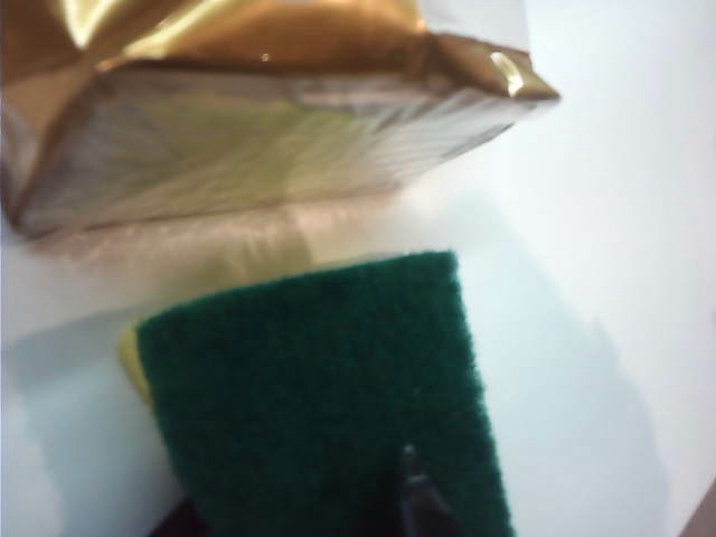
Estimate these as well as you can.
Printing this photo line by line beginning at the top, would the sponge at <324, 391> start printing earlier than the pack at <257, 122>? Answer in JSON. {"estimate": "no"}
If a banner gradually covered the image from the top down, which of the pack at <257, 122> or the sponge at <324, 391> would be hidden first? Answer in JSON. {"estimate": "the pack"}
